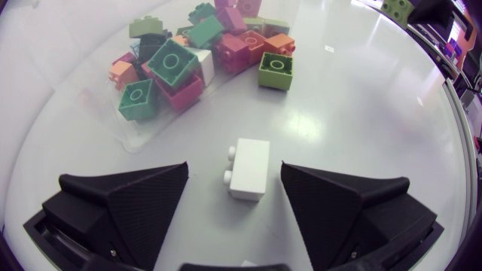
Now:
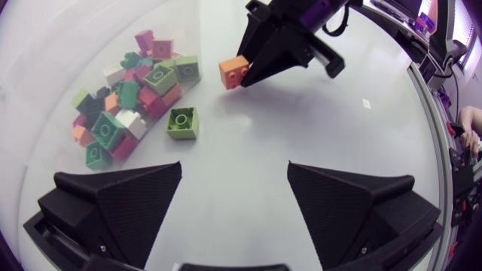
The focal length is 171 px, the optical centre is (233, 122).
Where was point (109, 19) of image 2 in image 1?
out of view
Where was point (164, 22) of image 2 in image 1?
out of view
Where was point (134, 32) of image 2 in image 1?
out of view
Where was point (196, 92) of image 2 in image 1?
hidden
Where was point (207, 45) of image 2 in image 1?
hidden
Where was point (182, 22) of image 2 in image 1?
out of view
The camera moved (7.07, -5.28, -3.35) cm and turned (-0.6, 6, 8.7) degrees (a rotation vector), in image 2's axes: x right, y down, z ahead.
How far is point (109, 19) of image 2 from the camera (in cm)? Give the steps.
In image 1: out of view, so can't triangulate
Depth ≈ 8.1 cm
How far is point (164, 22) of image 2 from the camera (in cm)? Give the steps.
In image 1: out of view, so can't triangulate
Depth ≈ 13.8 cm
